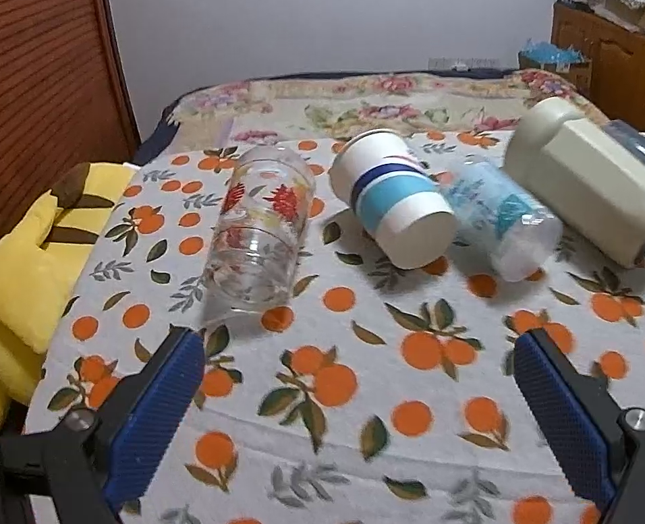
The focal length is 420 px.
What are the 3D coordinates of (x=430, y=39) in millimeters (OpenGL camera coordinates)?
(568, 1189, -1938)

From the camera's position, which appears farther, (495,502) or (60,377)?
(60,377)

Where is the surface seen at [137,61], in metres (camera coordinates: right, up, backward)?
(-1.034, 1.046, -1.896)

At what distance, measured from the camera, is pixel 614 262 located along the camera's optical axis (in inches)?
10.40

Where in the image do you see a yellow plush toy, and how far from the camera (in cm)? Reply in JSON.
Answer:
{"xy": [34, 256], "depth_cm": 41.8}

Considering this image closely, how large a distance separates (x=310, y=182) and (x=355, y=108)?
943 mm

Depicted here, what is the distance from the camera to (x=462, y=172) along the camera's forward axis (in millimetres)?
274

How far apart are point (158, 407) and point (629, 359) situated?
10.13 inches

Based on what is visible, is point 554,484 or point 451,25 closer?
point 554,484

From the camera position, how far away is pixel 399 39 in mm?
1936

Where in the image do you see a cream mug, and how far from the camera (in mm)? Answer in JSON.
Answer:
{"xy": [587, 182], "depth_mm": 247}

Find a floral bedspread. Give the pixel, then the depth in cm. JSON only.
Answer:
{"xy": [364, 108], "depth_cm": 114.2}

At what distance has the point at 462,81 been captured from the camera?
1291 millimetres

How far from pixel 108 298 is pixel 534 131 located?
1.126 ft

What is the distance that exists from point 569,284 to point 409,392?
144 millimetres

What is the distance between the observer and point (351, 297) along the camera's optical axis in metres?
0.266

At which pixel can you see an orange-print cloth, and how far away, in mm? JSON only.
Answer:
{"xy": [364, 418], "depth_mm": 204}

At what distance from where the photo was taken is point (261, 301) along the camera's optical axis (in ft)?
0.825

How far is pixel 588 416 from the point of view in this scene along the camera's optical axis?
0.070m

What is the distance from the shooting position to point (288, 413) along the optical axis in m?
0.209

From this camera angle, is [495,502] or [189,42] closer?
[495,502]
